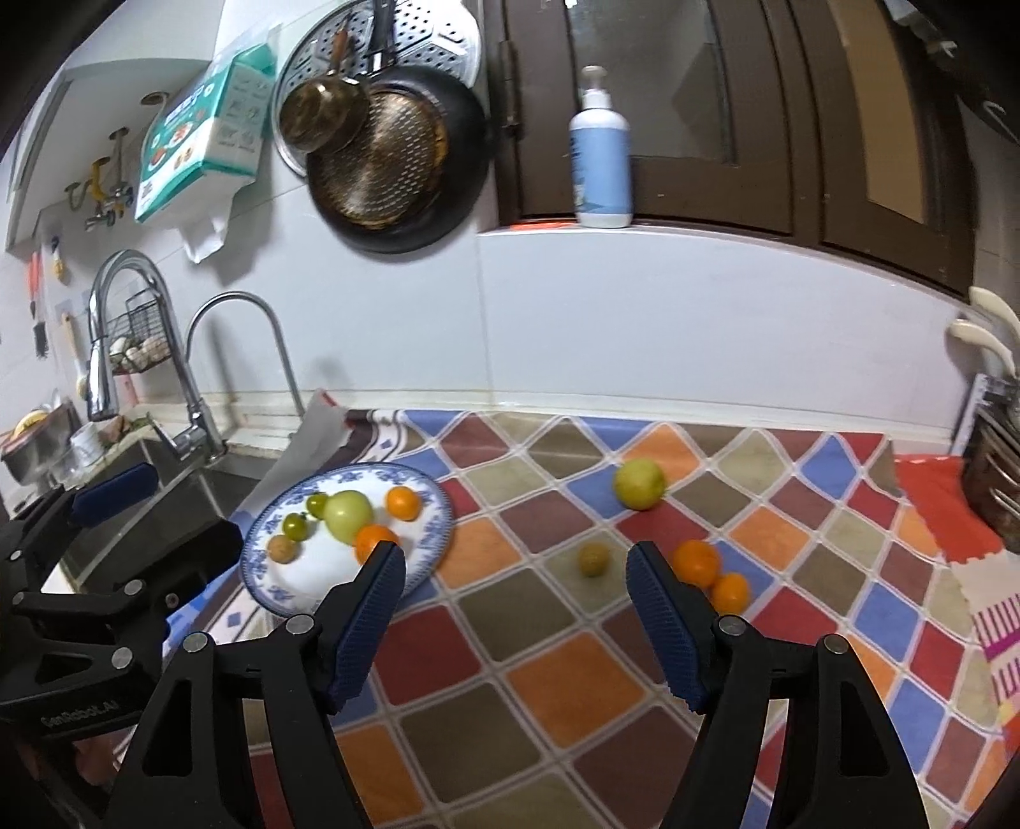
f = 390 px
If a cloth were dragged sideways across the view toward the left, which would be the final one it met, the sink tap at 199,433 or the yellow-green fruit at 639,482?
the sink tap
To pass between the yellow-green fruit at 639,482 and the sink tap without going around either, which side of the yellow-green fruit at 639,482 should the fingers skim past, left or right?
left
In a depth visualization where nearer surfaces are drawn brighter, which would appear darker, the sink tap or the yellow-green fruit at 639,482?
the sink tap
